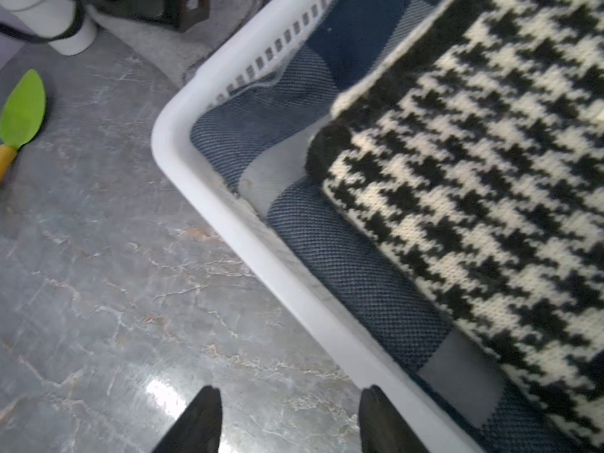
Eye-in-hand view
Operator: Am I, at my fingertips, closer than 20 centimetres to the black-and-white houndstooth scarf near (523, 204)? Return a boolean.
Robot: True
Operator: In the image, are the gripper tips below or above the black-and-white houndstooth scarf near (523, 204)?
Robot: Below
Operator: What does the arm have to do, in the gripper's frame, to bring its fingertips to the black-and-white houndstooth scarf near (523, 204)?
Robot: 11.1 centimetres right, then 4.6 centimetres up, then 6.4 centimetres forward
